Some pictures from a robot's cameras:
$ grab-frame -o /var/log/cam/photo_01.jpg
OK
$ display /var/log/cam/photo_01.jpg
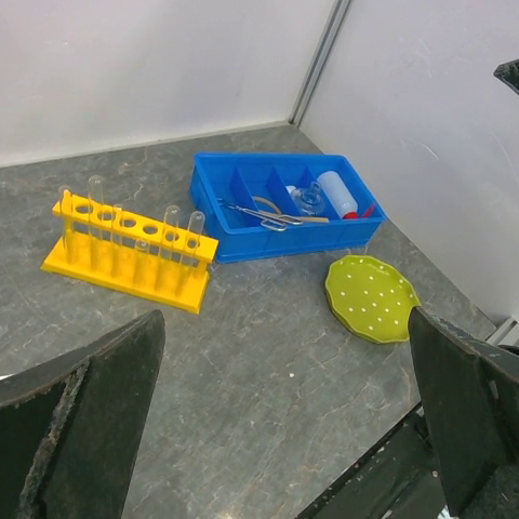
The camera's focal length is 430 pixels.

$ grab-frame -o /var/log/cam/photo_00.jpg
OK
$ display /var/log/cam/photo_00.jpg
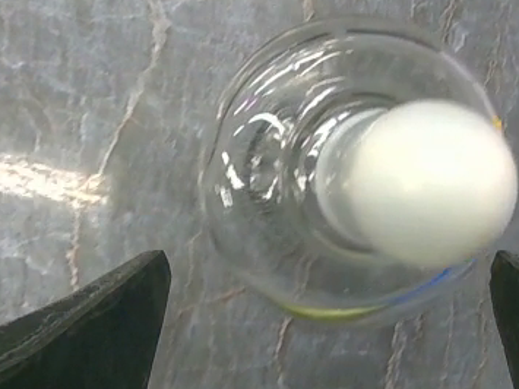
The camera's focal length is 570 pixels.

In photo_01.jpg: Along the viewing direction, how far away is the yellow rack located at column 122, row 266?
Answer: Roughly 64.4 cm.
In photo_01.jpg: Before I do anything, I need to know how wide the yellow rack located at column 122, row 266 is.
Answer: Something like 11.8 cm.
